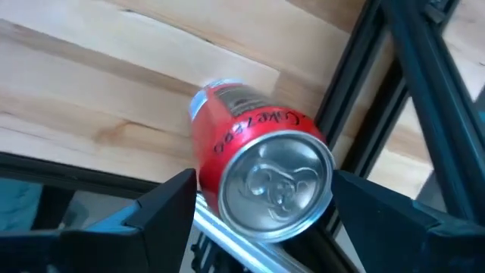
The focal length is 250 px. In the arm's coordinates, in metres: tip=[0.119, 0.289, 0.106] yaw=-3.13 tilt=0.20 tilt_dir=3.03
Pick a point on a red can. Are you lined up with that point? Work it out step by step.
Red can: at (261, 171)
Spot straight below the gripper: (270, 179)
Offset right in the image ≈ -0.006 m
Offset up in the image ≈ 0.007 m
Image right, in the arm's axes = (cos(yaw), sin(yaw)) = (cos(-3.13), sin(-3.13)) = (-1.000, -0.012)
Image up, in the arm's axes = (-sin(yaw), cos(yaw)) = (0.012, -1.000)
Move = offset right * image right + offset up * image up = -0.006 * (-1.000, -0.012) + 0.007 * (0.012, -1.000) = (0.006, -0.007) m
New position = tip + move = (0.119, 0.289) + (0.006, -0.007) = (0.125, 0.282) m
Distance to move = sqrt(0.006^2 + (-0.007)^2) = 0.009 m
Lined up (within 0.02 m)? 0.009 < 0.02, so yes
